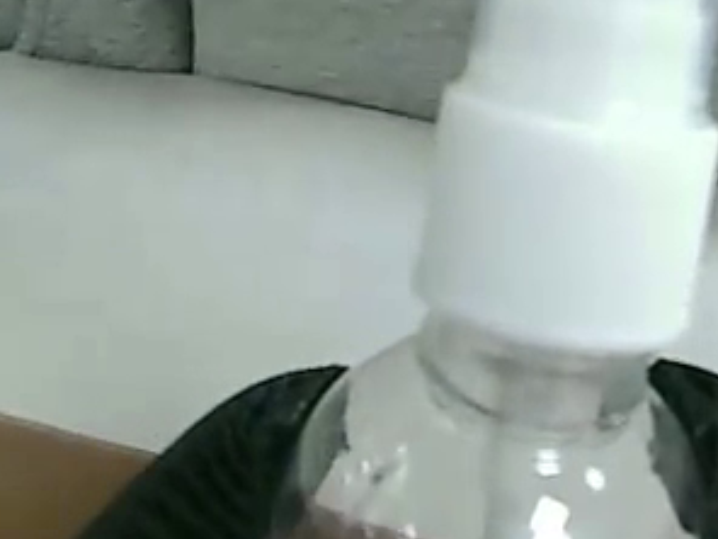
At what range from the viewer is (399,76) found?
0.343 metres

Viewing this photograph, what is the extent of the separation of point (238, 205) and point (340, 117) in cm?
6.0

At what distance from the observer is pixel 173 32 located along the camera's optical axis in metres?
0.395

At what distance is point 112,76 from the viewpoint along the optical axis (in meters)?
0.406

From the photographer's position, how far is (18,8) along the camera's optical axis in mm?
415

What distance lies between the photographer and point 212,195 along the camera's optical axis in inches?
13.63

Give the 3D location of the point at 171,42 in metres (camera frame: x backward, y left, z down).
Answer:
(-0.398, 0.065, -0.080)

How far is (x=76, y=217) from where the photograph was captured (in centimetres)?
33.2

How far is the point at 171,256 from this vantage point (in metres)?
0.320

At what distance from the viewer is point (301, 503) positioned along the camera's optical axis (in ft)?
0.367

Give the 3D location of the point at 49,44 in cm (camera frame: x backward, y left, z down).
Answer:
(-42.2, 11.2, -8.3)

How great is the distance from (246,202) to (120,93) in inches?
3.19

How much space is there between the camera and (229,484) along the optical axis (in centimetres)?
11.1

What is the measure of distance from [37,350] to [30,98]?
0.138m

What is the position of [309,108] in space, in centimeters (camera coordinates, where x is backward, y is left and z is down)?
(-38.7, 1.7, -5.6)
